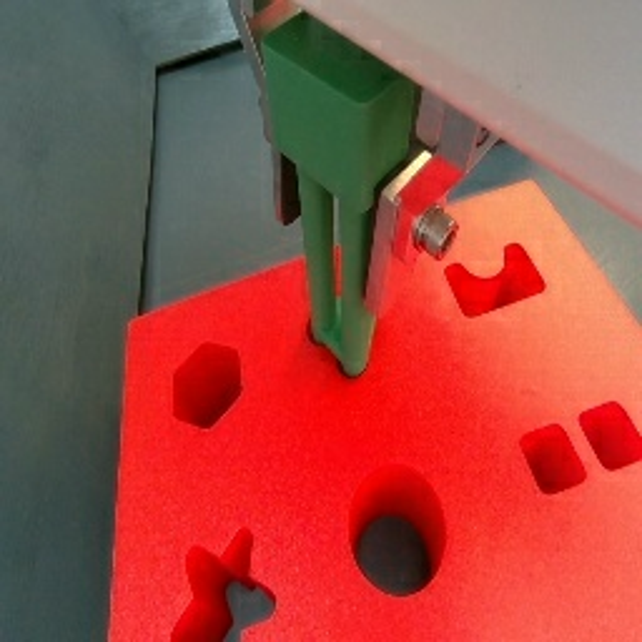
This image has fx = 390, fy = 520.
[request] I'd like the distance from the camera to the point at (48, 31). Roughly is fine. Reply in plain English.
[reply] Depth: 32 cm.
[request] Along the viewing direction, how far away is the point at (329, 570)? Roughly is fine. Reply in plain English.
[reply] That's 14 cm.
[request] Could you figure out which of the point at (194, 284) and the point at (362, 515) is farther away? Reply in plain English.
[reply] the point at (194, 284)
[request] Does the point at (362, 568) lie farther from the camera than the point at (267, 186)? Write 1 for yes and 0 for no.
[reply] 0
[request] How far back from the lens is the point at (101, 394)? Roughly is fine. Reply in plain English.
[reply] Depth: 22 cm.
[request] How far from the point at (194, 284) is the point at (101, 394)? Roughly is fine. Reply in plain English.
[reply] 9 cm or so.
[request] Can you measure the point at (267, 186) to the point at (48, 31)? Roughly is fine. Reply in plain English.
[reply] It's about 21 cm.
